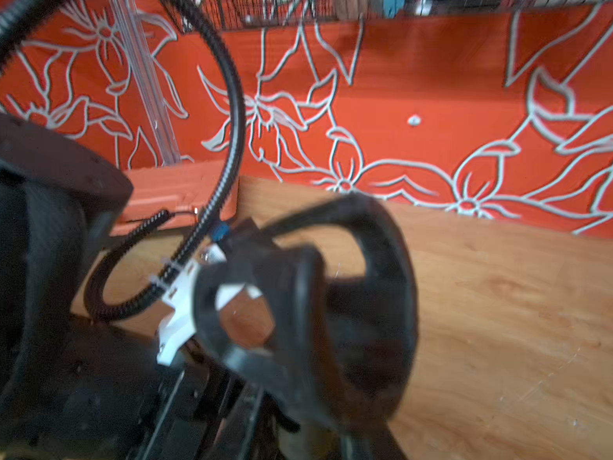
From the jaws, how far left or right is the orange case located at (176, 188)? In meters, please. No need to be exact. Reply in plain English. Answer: In the left-right direction, the orange case located at (176, 188) is displaced from the claw by 0.23 m to the left.
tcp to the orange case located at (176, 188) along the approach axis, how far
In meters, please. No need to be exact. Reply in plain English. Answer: Looking down the gripper's axis, the fingertips are behind the orange case located at (176, 188) by 0.38 m.
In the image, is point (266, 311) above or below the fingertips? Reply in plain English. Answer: In the image, point (266, 311) is above the fingertips.
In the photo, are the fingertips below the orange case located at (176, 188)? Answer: Yes.
